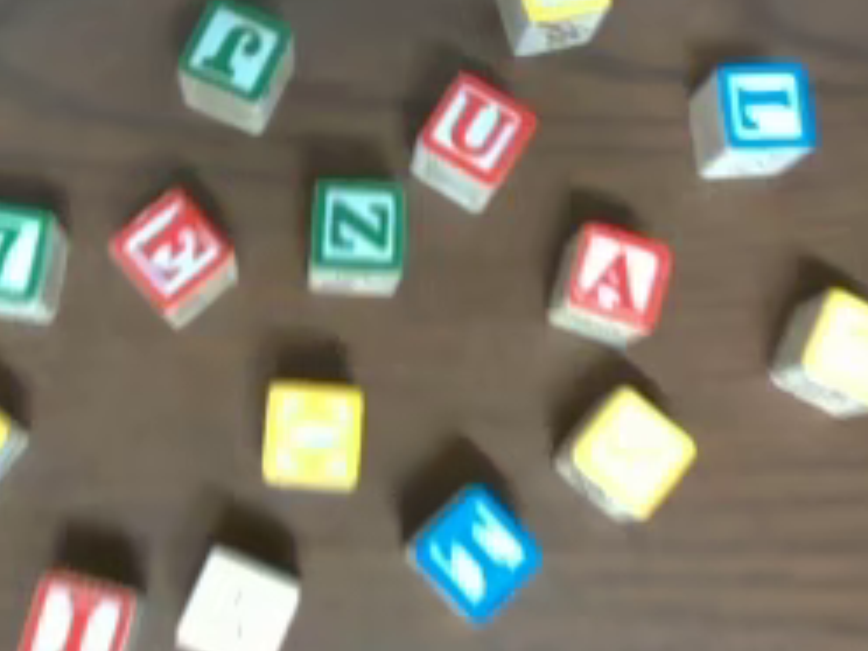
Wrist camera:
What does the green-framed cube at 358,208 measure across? 0.030 meters.
